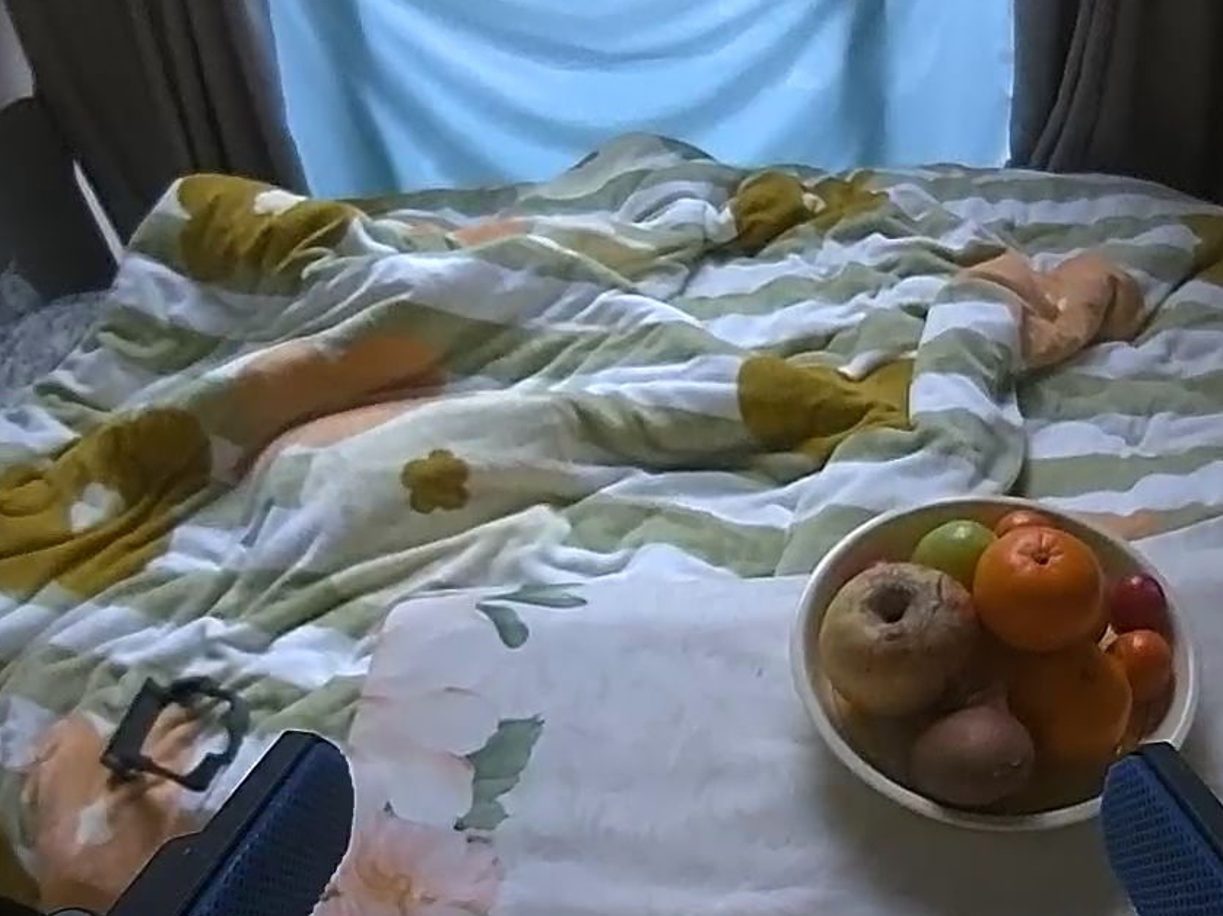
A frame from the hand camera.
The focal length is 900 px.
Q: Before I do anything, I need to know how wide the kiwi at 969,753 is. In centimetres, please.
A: Around 5.0 cm across.
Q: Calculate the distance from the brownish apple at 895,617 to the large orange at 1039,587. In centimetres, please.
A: Estimated: 6.7 cm.
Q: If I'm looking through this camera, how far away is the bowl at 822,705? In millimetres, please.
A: About 396 mm from the camera.
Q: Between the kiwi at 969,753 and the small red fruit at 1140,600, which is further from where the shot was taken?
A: That's the small red fruit.
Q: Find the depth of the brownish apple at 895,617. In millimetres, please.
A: Roughly 394 mm.
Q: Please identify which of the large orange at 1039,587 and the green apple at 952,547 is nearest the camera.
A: The closer one is the large orange.
